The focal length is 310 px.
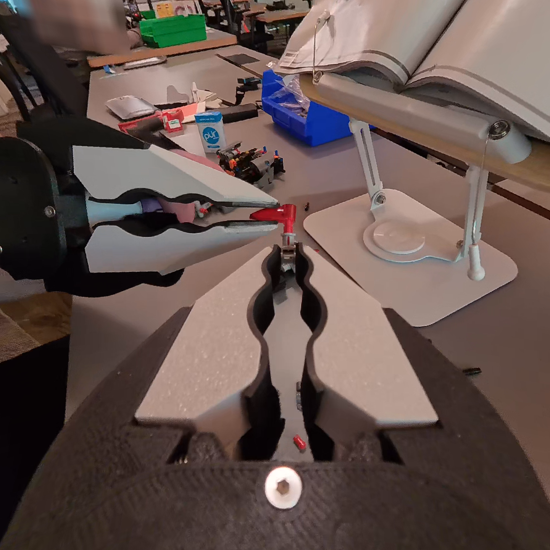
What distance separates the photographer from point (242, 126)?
2.413 feet

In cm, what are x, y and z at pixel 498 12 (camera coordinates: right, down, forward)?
(13.4, -15.6, 17.8)

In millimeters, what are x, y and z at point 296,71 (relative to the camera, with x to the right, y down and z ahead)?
(26, -233, 350)

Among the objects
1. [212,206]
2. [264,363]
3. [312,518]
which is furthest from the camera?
[212,206]

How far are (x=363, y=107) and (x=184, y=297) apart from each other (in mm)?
267

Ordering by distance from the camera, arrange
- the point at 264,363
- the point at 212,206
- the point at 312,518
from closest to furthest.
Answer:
the point at 312,518 → the point at 264,363 → the point at 212,206

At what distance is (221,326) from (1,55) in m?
3.038

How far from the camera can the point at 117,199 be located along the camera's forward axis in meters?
0.157

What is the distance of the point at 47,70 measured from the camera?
91.4 cm

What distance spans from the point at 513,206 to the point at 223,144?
20.15 inches

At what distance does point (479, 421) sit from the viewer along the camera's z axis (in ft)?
0.203

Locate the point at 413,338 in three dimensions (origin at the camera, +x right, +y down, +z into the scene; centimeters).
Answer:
(3.8, 1.7, 8.2)

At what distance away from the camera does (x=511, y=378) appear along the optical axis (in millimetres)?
247

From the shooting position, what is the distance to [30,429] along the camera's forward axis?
283mm

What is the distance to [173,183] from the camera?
14.8 centimetres

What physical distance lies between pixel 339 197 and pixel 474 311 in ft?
0.831

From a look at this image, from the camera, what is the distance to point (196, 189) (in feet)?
0.479

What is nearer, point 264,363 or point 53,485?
point 53,485

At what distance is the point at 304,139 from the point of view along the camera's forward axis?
0.618 metres

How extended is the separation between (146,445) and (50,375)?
0.381 metres

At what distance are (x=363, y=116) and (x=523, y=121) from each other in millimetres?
145

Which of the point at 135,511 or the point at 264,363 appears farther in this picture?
the point at 264,363
